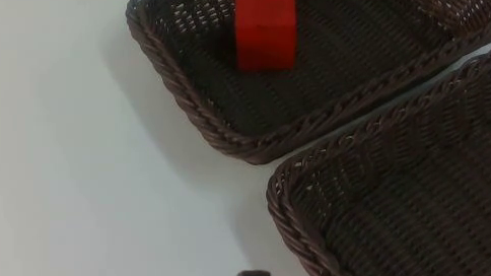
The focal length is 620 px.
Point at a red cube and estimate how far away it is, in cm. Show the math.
Position in the image: (265, 8)
Opposite edges: (235, 29), (295, 27)
Size in the image = √((295 - 235)² + (29 - 27)²) = 60 px
Actual size ≈ 4.8 cm
Depth = focal length · actual size / size in the image = 620 · 4.8 / 60 = 49.6 cm
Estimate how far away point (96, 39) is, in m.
0.582
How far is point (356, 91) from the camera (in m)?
0.456
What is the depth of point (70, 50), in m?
0.575
